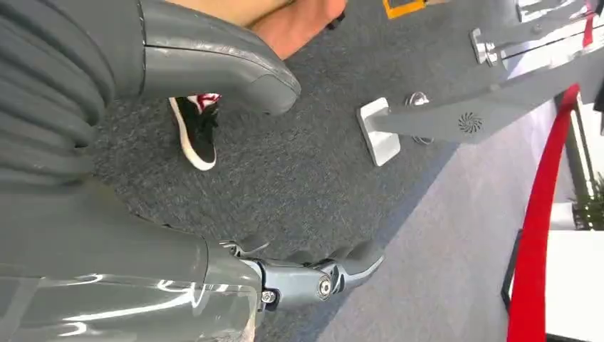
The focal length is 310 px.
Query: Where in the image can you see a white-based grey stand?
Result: (456, 120)
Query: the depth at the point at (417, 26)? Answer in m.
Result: 2.37 m
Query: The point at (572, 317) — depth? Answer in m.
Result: 3.10 m
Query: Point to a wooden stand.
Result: I'd need a view that shows the wooden stand, and this one doesn't.
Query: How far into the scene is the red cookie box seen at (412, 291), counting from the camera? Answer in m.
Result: I can't spot any red cookie box.
